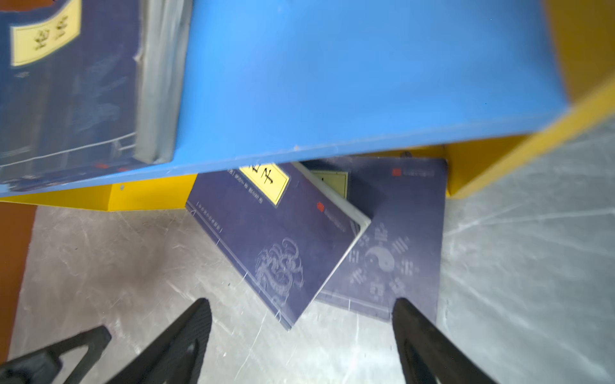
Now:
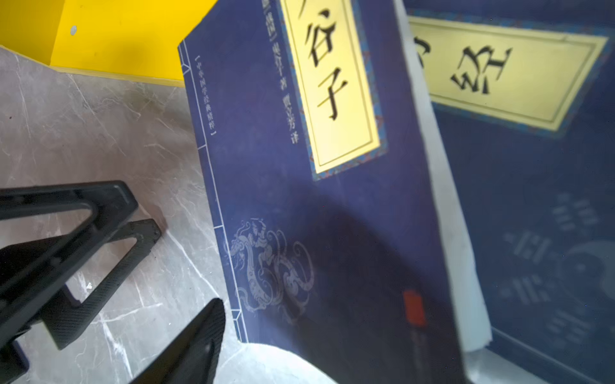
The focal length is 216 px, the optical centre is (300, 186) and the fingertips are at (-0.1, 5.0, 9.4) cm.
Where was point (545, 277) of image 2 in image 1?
[362, 268]
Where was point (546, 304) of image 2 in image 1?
[366, 281]
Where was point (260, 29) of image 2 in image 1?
[233, 182]
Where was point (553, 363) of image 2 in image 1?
[375, 308]
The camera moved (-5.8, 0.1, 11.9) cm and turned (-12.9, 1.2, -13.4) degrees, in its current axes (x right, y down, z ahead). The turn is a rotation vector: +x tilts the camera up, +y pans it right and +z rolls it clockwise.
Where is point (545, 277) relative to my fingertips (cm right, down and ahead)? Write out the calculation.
Match in image 1: (362, 268)
Lens distortion: small
Without the rotation = (362, 268) rotated by (12.9, -1.2, 13.4) degrees = (340, 227)
Shift in x = 340 - 545 = -205 px
Pixels from centre = 340 - 300 = 40 px
Depth = (focal length * move right - pixels from centre * move ahead) / shift = (216 * (-5.8) - 40 * 11.9) / (-205) = (-1252.8 - 476) / (-205) = -1728.8 / (-205) = 8.4 cm
Right of the camera ≈ 9.6 cm
Down from the camera ≈ 3.4 cm
Offset = (right, down, depth) - fingertips = (9.6, 3.4, 8.4) - (-0.1, 5.0, 9.4) = (9.7, -1.6, -1.0) cm
If I closed now, would that point be between the fingertips? no
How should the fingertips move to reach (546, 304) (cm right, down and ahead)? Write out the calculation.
Match in image 1: (366, 281)
Lens distortion: small
Without the rotation = (366, 281) rotated by (12.9, -1.2, 13.4) degrees = (340, 238)
Shift in x = 340 - 546 = -206 px
Pixels from centre = 340 - 300 = 40 px
Depth = (focal length * move right - pixels from centre * move ahead) / shift = (216 * (-5.8) - 40 * 11.9) / (-206) = (-1252.8 - 476) / (-206) = -1728.8 / (-206) = 8.4 cm
Right of the camera ≈ 9.6 cm
Down from the camera ≈ 4.3 cm
Offset = (right, down, depth) - fingertips = (9.6, 4.3, 8.4) - (-0.1, 5.0, 9.4) = (9.7, -0.7, -1.0) cm
If I closed now, would that point be between the fingertips? no
